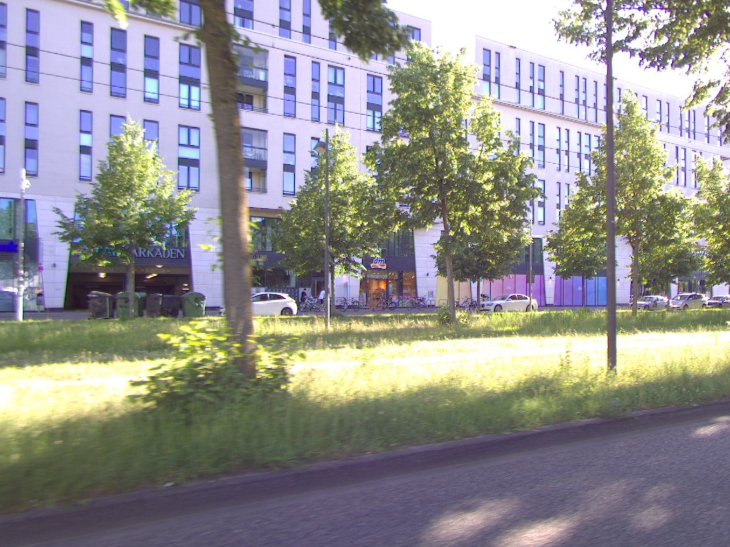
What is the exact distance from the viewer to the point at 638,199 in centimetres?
2213

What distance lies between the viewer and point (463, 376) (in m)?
7.09

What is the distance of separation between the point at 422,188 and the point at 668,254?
3288 centimetres

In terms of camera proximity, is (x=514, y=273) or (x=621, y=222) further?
(x=514, y=273)

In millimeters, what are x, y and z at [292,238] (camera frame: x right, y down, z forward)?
(-3830, -1825, 29213)

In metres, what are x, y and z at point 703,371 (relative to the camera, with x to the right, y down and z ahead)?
(4.59, 1.28, 6.74)

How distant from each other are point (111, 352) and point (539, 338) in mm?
9907

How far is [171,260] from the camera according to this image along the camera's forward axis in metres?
39.9

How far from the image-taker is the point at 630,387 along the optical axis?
623 cm

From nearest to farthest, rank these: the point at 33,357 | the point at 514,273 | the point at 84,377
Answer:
1. the point at 84,377
2. the point at 33,357
3. the point at 514,273

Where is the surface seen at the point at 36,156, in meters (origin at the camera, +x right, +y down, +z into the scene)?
(-20.62, -7.13, 36.09)

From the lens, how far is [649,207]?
24.2 meters

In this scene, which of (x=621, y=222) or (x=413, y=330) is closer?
(x=413, y=330)

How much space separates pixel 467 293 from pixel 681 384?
43.9 metres

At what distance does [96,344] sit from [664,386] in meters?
11.8

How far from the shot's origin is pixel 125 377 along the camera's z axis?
8150 mm

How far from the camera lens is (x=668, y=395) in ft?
19.7

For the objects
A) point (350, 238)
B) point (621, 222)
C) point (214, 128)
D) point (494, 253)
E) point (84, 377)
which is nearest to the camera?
point (214, 128)

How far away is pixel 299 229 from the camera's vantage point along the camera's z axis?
95.8 ft

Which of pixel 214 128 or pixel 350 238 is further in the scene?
pixel 350 238

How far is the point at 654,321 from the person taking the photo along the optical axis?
790 inches

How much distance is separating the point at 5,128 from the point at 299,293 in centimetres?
2083

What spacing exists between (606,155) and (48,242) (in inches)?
1471
